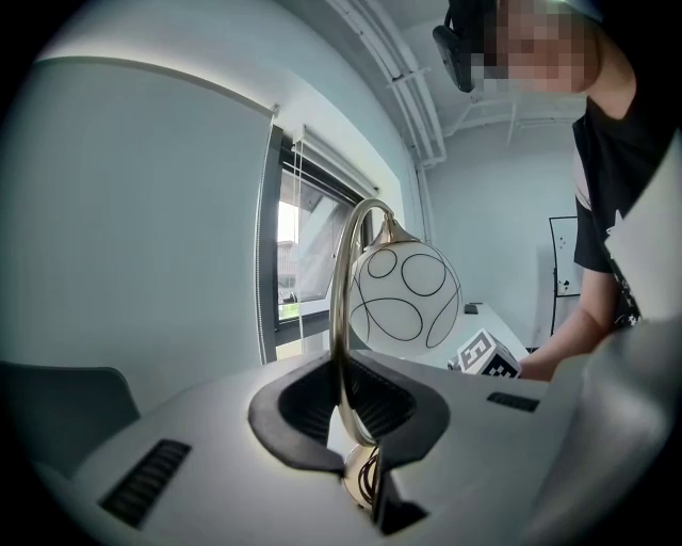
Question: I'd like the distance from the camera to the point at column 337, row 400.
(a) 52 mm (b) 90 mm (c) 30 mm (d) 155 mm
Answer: b

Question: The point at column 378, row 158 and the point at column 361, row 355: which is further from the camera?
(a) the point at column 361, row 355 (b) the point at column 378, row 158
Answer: b

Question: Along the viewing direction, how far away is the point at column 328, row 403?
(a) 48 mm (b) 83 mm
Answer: b

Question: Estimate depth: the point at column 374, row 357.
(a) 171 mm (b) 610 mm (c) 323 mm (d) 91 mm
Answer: d

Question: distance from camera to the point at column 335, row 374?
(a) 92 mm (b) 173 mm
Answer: a

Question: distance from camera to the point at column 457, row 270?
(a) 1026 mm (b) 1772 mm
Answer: b

